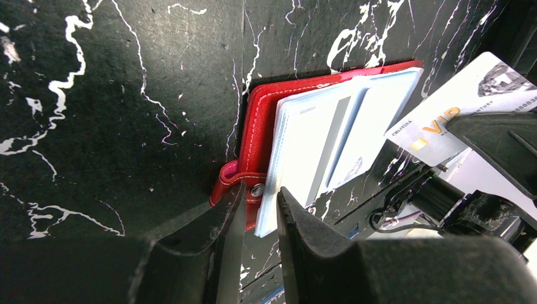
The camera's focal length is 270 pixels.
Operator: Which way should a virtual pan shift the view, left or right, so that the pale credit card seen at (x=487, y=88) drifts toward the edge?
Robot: left
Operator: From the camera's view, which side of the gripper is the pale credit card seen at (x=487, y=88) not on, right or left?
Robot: left
